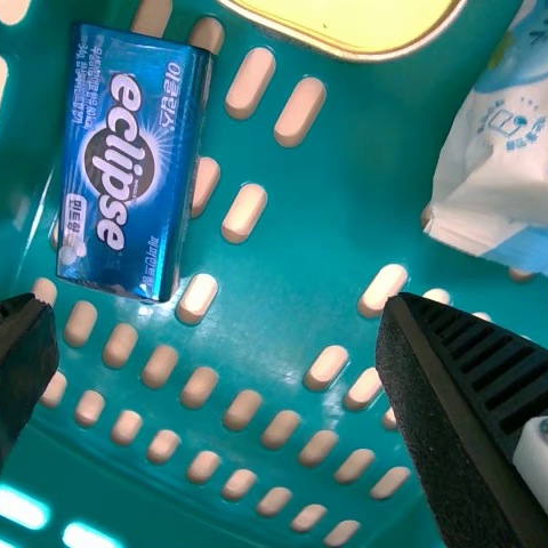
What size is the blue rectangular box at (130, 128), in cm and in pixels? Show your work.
True span ≈ 7.7 cm
Edges: (106, 290), (144, 36)
Span in pixels = sqrt((144 - 106)^2 + (290 - 36)^2) = 257 px
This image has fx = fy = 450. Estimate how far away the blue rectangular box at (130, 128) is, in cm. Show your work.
Distance from the camera = focal length * true span / span in pixels = 450 * 7.7 / 257 = 13.5 cm
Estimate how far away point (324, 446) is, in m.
0.19
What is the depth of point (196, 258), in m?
0.16
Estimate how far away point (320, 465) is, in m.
0.19
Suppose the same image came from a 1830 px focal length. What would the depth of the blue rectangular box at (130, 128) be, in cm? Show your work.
Distance from the camera = focal length * true span / span in pixels = 1830 * 7.7 / 257 = 54.8 cm
